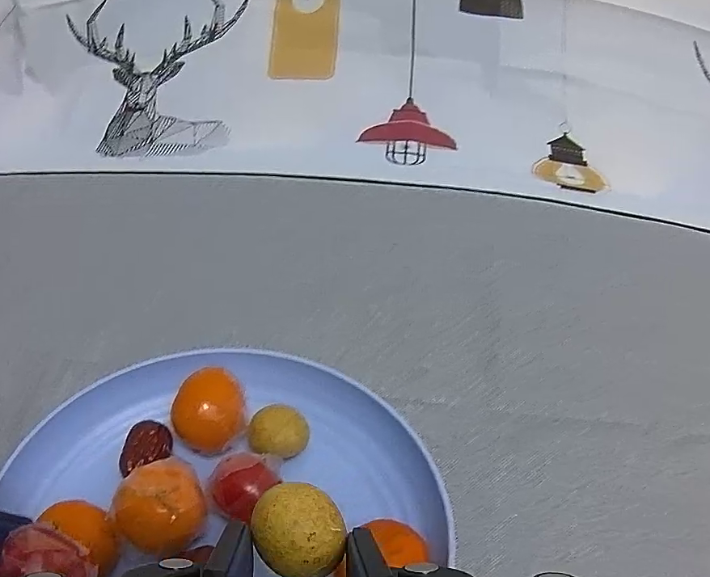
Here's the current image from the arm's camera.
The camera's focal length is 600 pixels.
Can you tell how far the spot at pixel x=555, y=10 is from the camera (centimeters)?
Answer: about 49.3 centimeters
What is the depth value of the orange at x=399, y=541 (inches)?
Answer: about 8.2 inches
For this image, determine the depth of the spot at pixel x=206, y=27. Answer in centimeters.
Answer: about 54.1 centimeters
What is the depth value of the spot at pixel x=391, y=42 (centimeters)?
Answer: about 51.9 centimeters
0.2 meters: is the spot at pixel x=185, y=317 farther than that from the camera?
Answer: yes
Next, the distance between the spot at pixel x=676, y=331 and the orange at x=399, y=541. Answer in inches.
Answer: about 9.6 inches
